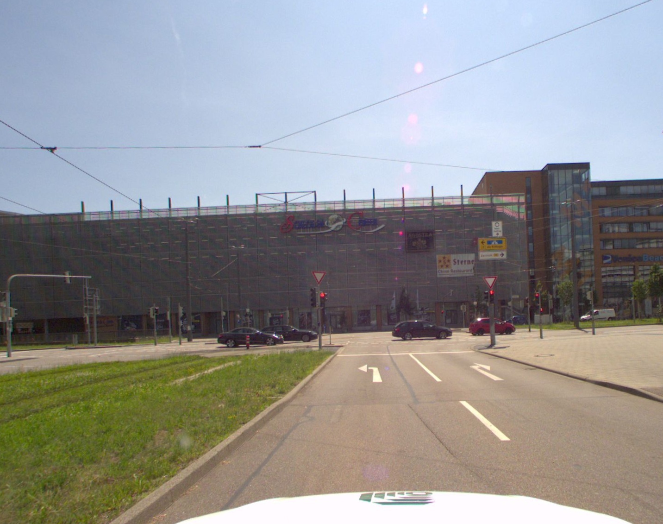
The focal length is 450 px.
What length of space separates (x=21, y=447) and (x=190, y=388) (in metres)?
4.82

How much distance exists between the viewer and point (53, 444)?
5.76 meters

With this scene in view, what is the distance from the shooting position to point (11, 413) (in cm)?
845

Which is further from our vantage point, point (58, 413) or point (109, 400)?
point (109, 400)

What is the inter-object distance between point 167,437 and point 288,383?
4.93 metres

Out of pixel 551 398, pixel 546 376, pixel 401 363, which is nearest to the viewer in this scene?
pixel 551 398

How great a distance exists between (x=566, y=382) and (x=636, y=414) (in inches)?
152

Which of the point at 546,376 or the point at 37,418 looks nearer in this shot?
the point at 37,418

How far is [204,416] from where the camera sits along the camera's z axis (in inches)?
287

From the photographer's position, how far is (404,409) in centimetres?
758

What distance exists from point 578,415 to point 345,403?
13.6 ft

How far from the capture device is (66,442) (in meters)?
5.99

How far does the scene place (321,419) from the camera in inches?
284

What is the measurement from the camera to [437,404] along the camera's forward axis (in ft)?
26.0

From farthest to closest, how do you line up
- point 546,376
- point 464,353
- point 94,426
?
point 464,353 → point 546,376 → point 94,426

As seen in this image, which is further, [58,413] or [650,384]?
[650,384]

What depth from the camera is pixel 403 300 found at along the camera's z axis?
2790 inches

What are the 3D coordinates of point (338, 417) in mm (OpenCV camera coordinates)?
(125, 2555, 7285)

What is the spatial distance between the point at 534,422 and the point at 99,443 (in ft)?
19.5

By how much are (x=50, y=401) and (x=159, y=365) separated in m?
8.36

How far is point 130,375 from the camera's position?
1462 cm

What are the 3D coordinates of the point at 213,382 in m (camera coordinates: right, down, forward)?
(-2.96, 3.07, 11.64)

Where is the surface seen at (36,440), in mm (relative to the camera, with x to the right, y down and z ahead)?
(-3765, 2298, 6098)
